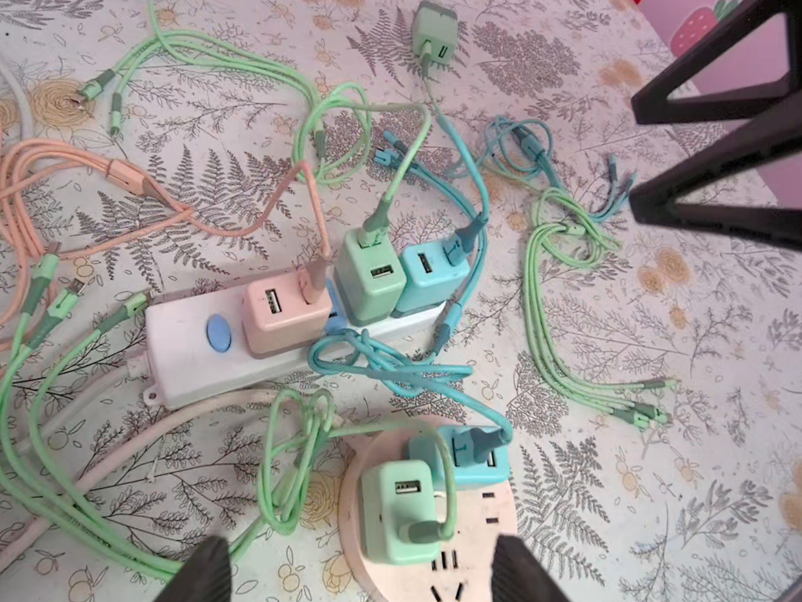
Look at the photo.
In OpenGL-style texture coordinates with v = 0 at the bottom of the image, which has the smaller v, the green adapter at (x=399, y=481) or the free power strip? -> The green adapter.
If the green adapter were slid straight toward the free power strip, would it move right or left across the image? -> Left.
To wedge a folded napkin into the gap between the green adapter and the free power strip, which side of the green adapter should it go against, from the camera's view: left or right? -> Left.
